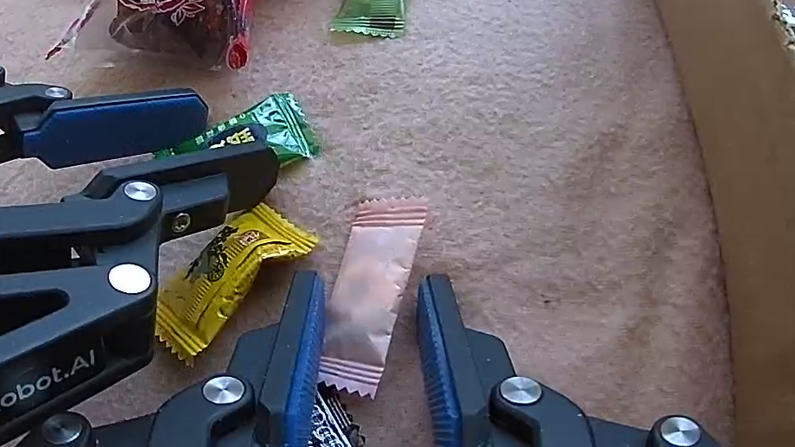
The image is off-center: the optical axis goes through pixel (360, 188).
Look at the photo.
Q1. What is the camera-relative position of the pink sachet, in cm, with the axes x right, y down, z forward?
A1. [0.2, 3.0, 12.3]

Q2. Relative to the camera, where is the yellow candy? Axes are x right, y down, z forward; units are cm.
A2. [-3.4, 3.0, 12.7]

